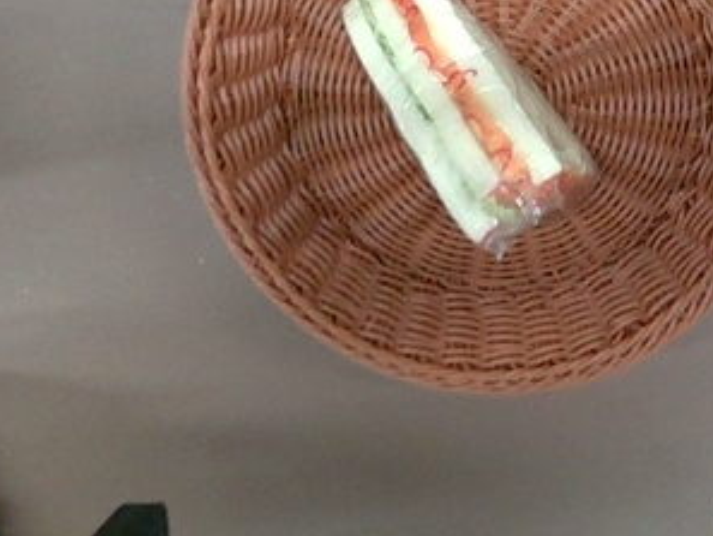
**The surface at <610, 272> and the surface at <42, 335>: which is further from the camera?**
the surface at <42, 335>

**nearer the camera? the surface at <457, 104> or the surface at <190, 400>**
the surface at <457, 104>

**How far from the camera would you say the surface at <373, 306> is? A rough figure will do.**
50 cm

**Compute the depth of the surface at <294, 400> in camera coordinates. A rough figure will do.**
57 cm

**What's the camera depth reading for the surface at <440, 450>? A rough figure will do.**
57 cm

